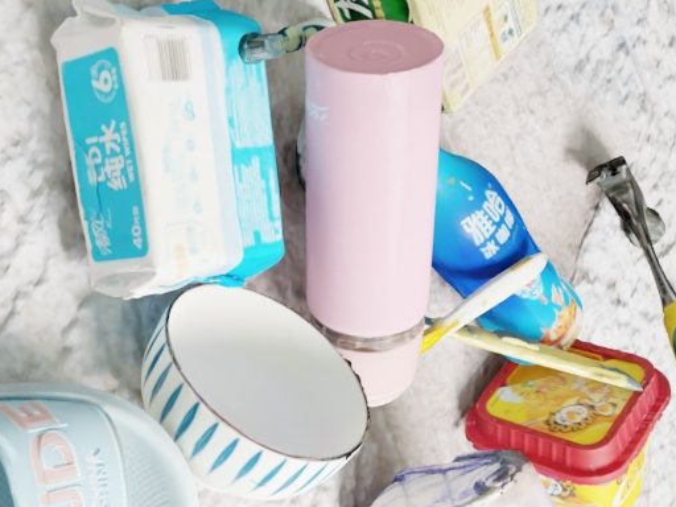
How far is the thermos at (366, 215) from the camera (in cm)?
62.9
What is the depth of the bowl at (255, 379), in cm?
60.7
